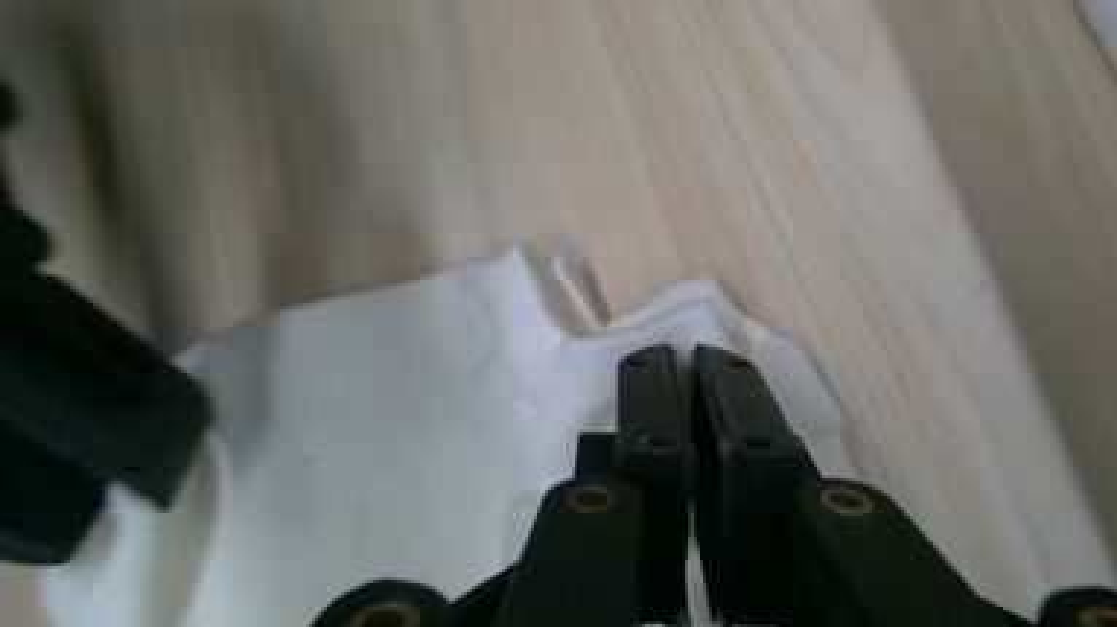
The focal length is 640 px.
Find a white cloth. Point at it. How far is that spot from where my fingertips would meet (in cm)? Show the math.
Where the fingertips would meet: at (667, 386), depth ≈ 11.2 cm
White cloth: at (409, 395), depth ≈ 13.9 cm
Ahead = object depth - fingertip depth = 13.9 - 11.2 = 2.7 cm
Right of the fingertips ≈ -5.5 cm
Down from the fingertips ≈ 0.3 cm
Total distance = √(ahead² + right² + down²) = √(2.7² + (-5.5)² + 0.3²) = 6.1 cm
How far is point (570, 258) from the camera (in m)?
0.139
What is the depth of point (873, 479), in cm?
11.9
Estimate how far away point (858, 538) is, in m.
0.060
